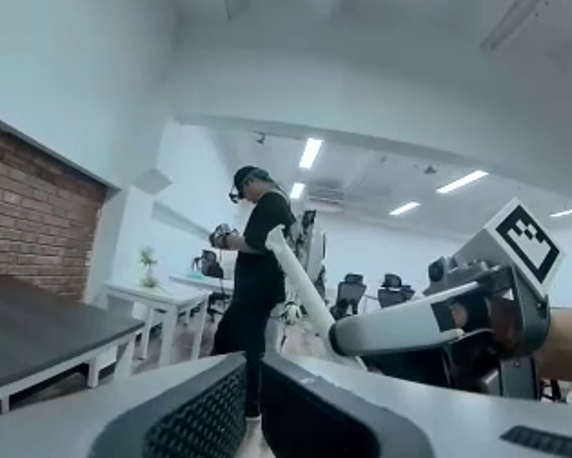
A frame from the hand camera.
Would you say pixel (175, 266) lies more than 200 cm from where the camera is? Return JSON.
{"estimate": true}
